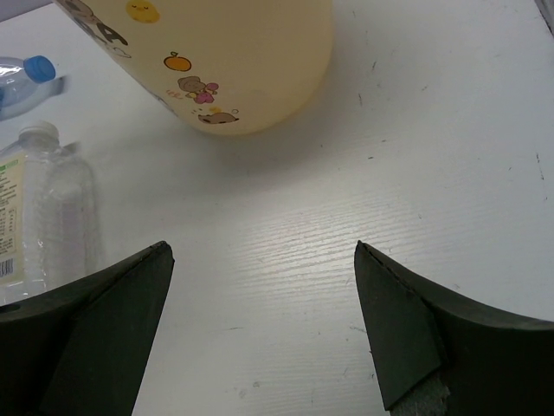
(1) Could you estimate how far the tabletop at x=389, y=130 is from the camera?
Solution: 33.5 centimeters
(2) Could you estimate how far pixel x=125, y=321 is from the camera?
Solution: 10.5 centimeters
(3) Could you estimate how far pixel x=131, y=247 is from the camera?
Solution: 37.2 centimeters
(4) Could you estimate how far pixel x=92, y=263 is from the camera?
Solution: 37.9 centimeters
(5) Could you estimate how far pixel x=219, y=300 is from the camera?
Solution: 32.8 centimeters
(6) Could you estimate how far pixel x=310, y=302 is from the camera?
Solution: 30.5 centimeters
